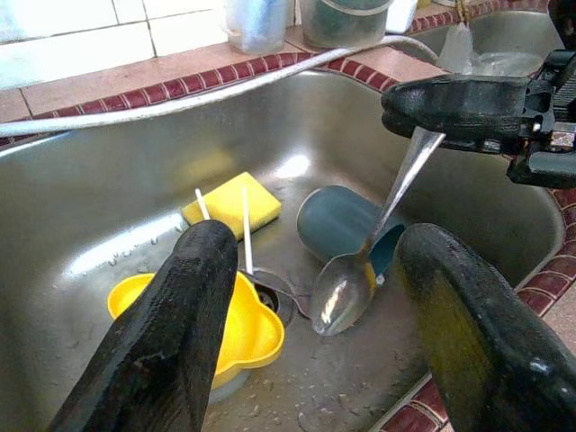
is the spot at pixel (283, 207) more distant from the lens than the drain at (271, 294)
yes
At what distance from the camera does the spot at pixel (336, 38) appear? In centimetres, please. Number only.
40.2
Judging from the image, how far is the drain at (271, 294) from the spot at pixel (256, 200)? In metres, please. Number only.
0.116
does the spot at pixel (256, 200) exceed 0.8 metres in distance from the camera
no
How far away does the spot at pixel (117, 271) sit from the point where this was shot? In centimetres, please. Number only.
37.4
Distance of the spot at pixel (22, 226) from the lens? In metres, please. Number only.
0.302
